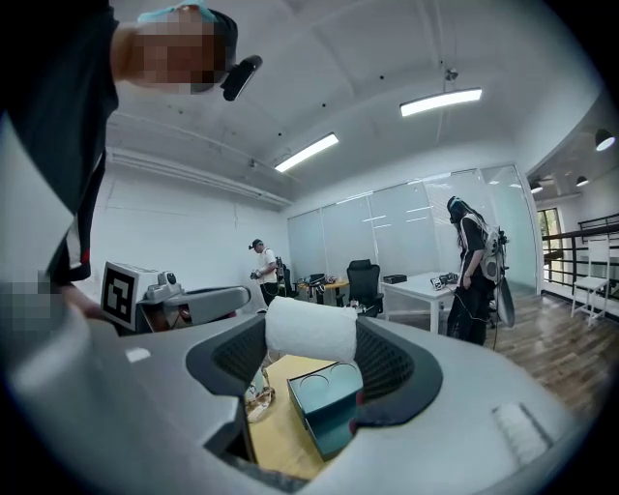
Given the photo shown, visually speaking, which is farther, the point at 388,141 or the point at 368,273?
the point at 388,141

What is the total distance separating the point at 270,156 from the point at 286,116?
2.971 feet

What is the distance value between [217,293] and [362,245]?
2.79m

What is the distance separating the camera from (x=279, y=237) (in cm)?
378.5

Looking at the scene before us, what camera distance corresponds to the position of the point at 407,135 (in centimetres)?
209.7

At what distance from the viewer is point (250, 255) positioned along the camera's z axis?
309.7 cm

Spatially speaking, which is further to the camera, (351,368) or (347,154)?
(347,154)

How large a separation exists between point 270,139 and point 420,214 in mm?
3178

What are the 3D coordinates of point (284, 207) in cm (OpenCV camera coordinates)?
(-75.1, -105.0, 399.6)

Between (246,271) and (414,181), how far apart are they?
372.2 centimetres

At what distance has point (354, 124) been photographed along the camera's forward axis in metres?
2.20

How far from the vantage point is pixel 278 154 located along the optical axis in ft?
9.00

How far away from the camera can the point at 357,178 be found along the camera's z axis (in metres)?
2.78

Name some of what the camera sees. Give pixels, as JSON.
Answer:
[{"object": "small white cylindrical roll", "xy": [310, 328]}]

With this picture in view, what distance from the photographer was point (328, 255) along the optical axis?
3138 mm

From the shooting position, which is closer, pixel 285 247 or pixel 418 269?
pixel 418 269

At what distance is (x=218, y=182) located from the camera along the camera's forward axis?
2.23 m

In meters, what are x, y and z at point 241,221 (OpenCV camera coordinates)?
(-1.565, -0.507, 3.046)
